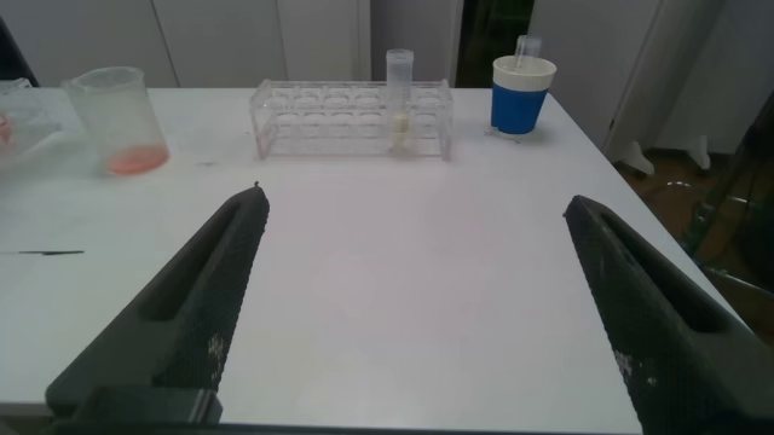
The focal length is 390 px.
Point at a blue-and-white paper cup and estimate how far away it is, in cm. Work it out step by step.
Position in the image: (520, 86)
Edge pixels: (521, 133), (525, 57)
Apparent size = √((525 - 521)² + (133 - 57)²) = 76 px
Real size ≈ 9.6 cm
Distance from the camera = focal length · real size / apparent size = 390 · 9.6 / 76 = 49.3 cm
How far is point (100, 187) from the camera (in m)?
0.441
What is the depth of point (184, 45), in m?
1.316
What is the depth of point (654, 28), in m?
1.304
